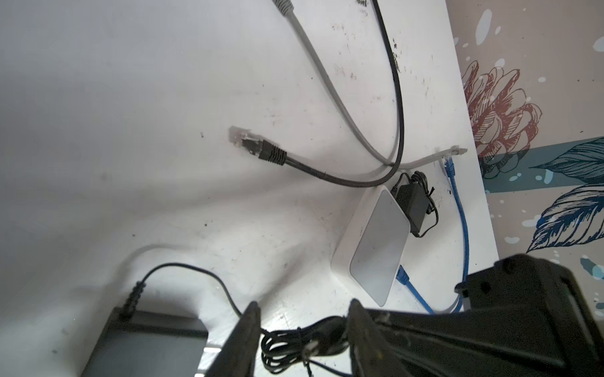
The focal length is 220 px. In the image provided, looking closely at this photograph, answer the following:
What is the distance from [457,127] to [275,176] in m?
0.442

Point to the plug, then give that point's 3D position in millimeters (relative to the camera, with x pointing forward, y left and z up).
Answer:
(134, 296), at (129, 94, -56)

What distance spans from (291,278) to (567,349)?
15.5 centimetres

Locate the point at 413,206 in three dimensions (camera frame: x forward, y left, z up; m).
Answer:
(0.279, -0.137, -0.021)

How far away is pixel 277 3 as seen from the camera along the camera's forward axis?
210 mm

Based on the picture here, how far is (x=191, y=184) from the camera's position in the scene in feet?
0.508

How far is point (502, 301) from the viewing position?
0.120m

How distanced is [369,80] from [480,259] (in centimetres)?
40.3

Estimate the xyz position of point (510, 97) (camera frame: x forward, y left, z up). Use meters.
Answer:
(0.497, -0.468, 0.191)

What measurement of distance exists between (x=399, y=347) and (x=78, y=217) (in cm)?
16.9

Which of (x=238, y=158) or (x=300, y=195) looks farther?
(x=300, y=195)

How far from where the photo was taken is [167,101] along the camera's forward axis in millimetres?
151

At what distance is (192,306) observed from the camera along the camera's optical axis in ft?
0.488

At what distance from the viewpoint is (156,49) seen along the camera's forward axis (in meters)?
0.150

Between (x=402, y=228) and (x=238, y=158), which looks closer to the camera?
(x=238, y=158)

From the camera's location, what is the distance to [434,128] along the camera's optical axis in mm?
391

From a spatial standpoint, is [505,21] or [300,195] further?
[505,21]

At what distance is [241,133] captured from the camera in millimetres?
180
